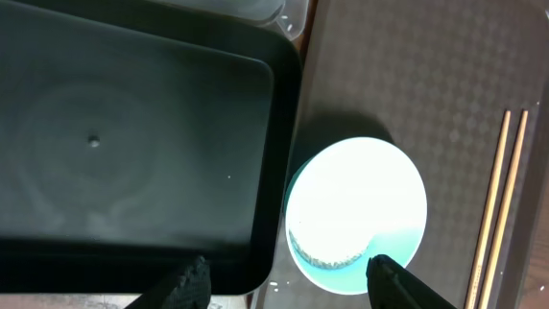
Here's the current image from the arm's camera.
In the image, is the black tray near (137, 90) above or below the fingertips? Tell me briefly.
In the image, the black tray near (137, 90) is above the fingertips.

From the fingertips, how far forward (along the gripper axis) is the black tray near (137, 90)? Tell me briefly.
Approx. 16 centimeters.

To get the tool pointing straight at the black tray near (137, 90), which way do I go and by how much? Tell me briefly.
Roughly 11 centimeters to the left and 2 centimeters up.

